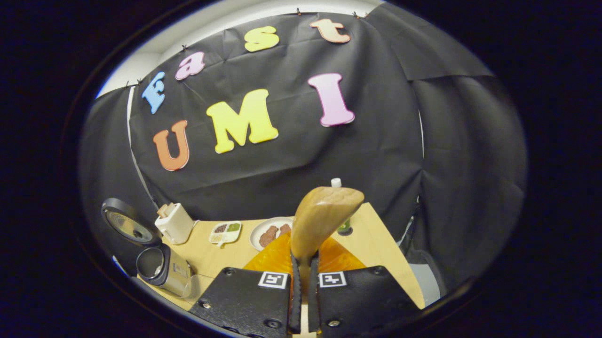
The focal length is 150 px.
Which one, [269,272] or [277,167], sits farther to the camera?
[277,167]

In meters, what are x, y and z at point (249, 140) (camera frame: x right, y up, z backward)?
(-0.252, 0.174, -0.692)

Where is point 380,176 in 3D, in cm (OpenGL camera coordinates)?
(40.8, -2.5, -70.6)

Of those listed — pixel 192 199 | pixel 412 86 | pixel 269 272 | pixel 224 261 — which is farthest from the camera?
pixel 192 199

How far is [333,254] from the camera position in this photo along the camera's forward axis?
0.095 meters

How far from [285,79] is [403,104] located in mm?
612

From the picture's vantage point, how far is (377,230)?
1.403 ft

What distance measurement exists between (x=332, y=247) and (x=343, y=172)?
64.2 cm

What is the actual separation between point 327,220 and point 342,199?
0.015 m

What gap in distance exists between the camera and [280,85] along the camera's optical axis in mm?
612

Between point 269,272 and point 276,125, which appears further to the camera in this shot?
point 276,125

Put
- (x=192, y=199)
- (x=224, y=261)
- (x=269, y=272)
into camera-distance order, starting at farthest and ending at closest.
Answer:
(x=192, y=199) > (x=224, y=261) > (x=269, y=272)

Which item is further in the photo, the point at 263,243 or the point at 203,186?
the point at 203,186

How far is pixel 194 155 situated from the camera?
681 mm

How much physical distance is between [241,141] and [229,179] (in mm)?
235

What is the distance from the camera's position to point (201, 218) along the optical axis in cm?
77.0

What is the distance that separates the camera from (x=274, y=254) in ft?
0.312

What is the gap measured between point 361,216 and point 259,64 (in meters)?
0.941

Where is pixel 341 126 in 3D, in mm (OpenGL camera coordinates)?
(184, 241, -651)

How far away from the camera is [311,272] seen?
72 mm

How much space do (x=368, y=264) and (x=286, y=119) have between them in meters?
0.712

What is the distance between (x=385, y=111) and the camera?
60.5 cm

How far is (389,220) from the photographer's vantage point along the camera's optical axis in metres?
0.790
